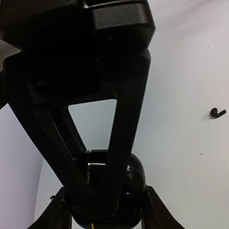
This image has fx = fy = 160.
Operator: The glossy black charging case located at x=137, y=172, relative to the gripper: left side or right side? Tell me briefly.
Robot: right
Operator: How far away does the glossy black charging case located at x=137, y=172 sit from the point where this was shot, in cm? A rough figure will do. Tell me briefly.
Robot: It's about 9 centimeters away.
